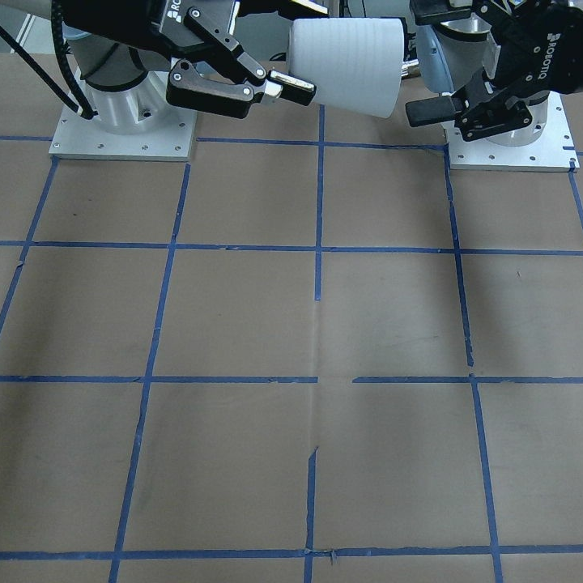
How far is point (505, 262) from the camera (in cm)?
97.7
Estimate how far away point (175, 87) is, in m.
0.392
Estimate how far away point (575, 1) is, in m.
0.387
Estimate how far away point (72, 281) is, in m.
0.914
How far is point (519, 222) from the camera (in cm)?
102.0
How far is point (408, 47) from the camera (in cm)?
42.4
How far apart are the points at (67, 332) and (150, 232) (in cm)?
21.3
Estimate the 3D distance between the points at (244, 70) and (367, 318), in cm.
54.3
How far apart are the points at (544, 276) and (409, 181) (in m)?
0.299
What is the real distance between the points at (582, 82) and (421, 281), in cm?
55.2
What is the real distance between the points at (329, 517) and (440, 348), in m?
0.301
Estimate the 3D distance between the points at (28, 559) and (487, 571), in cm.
58.5
